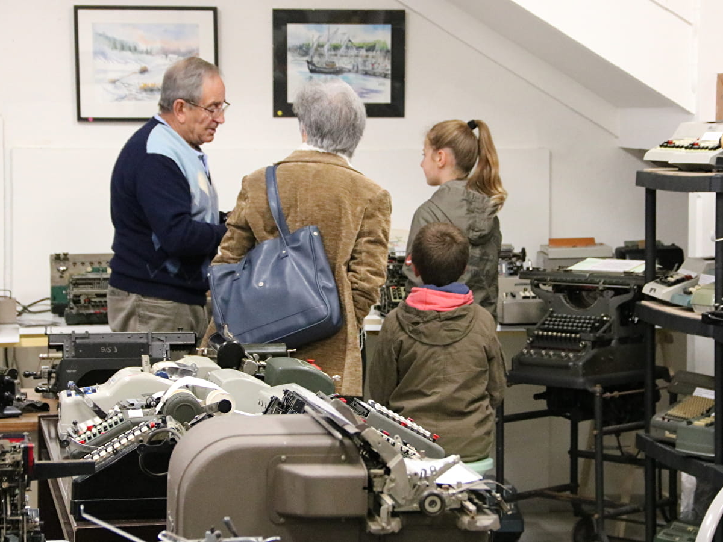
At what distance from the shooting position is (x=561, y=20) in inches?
192

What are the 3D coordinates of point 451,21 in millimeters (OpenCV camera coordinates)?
(442, -1226, 5540)

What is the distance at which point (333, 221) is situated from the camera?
11.1ft

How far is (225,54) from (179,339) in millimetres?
2695

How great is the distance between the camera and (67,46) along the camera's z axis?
17.3 feet

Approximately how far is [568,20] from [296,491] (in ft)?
12.1

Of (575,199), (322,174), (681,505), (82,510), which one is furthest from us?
(575,199)

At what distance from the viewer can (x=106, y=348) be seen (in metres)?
2.94

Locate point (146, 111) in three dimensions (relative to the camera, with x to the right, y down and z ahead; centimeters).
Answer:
(-102, -75, 533)

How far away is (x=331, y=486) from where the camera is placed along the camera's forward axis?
1620mm

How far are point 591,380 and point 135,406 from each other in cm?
238

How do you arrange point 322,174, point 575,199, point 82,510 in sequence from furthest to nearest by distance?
point 575,199, point 322,174, point 82,510

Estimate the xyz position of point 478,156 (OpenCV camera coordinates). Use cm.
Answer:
(48, -47, 468)

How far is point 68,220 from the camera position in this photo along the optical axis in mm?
5268

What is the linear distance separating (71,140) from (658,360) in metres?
2.95

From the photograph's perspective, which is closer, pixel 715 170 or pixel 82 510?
pixel 82 510

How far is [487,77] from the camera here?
18.4 ft

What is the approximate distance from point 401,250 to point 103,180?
1.44 meters

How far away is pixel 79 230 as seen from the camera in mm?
5268

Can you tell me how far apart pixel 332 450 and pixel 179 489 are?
0.78 ft

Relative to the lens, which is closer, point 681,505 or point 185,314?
point 185,314

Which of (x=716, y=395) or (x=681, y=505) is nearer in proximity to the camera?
(x=716, y=395)

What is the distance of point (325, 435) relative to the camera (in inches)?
66.2
